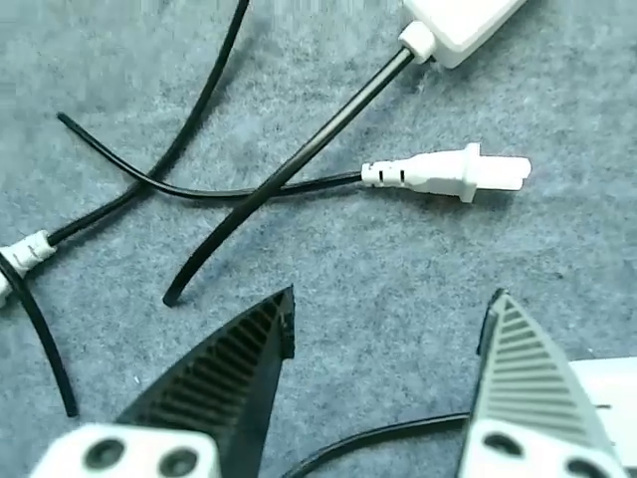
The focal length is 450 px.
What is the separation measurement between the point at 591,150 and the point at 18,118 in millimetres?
223

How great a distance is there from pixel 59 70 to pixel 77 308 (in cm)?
9.8

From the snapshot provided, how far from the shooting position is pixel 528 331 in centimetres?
10.8

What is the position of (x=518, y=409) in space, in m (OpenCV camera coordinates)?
(0.037, 0.031, 0.083)

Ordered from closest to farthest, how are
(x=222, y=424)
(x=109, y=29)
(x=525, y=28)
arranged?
(x=222, y=424), (x=525, y=28), (x=109, y=29)

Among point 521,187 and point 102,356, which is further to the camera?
point 102,356

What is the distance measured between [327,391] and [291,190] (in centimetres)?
7.8

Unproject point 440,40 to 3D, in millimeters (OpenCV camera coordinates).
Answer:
(39, -64, 145)

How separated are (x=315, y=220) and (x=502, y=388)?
0.098 meters

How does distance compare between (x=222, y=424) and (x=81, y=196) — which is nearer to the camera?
(x=222, y=424)

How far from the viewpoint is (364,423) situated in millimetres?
171

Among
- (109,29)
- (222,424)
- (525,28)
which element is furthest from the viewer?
(109,29)

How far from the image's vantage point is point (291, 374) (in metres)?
0.174

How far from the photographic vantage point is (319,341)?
173mm

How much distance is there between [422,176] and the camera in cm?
14.9

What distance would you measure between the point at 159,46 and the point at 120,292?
0.099 metres

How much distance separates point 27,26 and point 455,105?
176mm

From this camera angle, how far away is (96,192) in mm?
184

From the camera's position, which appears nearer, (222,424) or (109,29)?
(222,424)

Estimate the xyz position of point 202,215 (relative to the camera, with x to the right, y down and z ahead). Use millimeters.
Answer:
(-46, -10, 178)

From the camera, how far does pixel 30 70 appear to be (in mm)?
186

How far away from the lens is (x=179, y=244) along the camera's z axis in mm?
179

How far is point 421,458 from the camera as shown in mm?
169
